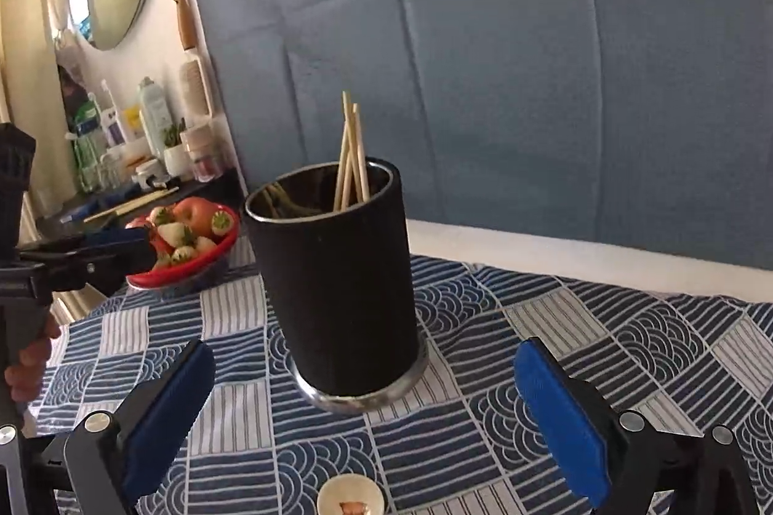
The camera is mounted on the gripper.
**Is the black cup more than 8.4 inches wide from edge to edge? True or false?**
false

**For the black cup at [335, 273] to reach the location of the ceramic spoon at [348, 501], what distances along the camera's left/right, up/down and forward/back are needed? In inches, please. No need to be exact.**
0 inches to the right, 6 inches down, 1 inch back

